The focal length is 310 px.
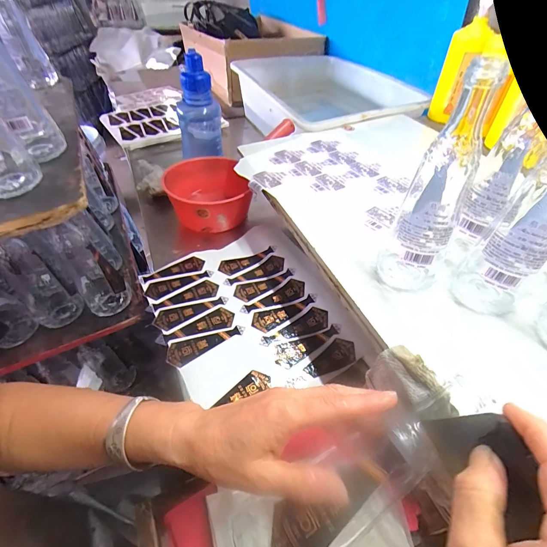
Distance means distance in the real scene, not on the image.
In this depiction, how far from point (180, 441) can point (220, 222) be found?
41.7 cm

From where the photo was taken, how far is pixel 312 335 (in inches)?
17.69

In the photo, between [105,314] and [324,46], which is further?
[324,46]

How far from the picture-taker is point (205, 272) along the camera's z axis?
523 millimetres

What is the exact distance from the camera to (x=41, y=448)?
25.0 cm

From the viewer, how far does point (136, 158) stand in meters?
0.845

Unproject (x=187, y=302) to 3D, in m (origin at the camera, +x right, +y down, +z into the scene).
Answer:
(-0.130, 0.045, 0.477)

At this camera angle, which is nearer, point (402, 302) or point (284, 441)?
point (284, 441)

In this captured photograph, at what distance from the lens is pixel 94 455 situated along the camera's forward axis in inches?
9.85

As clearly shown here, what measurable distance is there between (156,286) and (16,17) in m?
0.494

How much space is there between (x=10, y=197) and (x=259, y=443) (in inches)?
15.76

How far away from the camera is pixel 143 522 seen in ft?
0.861

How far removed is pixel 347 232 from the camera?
0.421 metres

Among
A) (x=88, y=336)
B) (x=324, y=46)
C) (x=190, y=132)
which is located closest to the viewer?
(x=88, y=336)

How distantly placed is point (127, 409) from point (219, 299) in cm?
24.3

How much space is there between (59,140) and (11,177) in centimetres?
9.8

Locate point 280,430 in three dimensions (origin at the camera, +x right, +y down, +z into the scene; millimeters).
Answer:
(5, 106, 212)

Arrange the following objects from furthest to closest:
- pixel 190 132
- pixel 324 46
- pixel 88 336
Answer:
pixel 324 46 > pixel 190 132 > pixel 88 336

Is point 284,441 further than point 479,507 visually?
Yes

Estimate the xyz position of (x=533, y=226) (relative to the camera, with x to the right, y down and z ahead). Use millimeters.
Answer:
(216, -39, 262)

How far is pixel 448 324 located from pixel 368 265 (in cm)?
10.5

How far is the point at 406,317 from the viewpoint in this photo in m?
0.338

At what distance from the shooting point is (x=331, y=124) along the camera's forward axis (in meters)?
0.677
